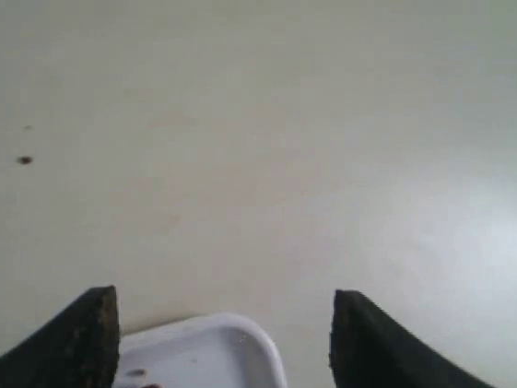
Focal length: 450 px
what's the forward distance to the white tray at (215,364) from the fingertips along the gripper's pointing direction 8.4 centimetres in the pointing direction.
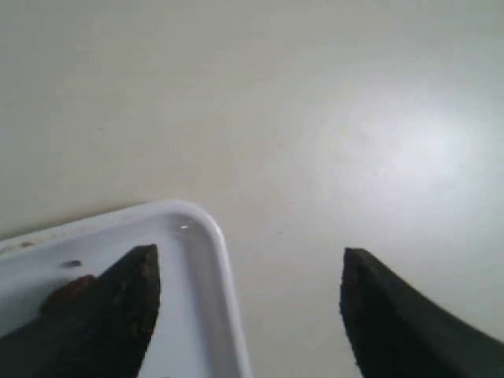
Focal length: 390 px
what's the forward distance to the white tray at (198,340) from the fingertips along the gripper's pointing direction 5.8 centimetres in the pointing direction.
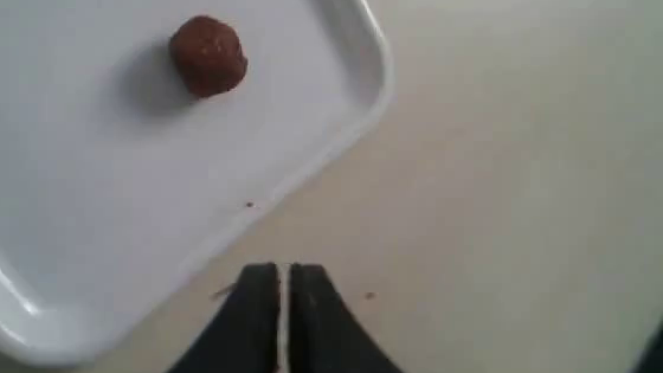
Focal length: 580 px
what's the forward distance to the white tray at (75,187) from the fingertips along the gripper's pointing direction 9.4 centimetres in the pointing direction.
